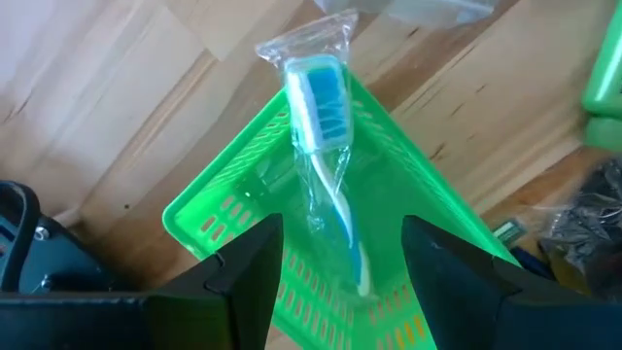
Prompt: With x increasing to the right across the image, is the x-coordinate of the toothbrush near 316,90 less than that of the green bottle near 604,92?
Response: yes

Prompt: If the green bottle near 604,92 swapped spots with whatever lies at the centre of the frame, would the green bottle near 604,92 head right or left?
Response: left

